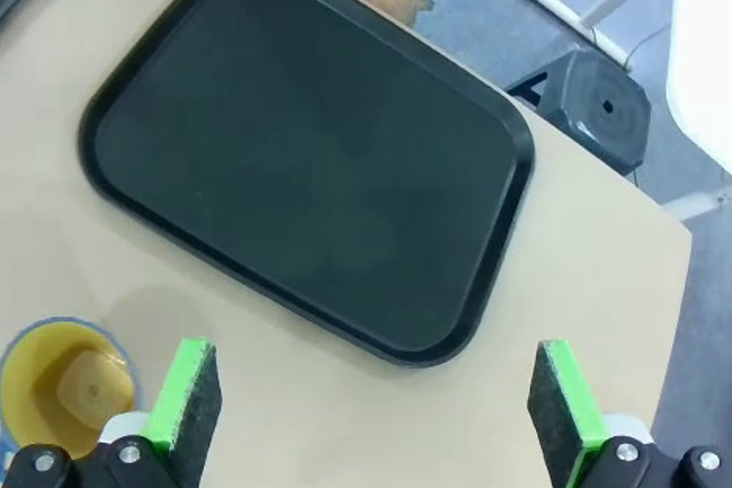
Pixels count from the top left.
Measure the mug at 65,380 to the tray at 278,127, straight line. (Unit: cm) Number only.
24.7
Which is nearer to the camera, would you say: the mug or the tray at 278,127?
mug
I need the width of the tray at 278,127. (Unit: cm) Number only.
33.9
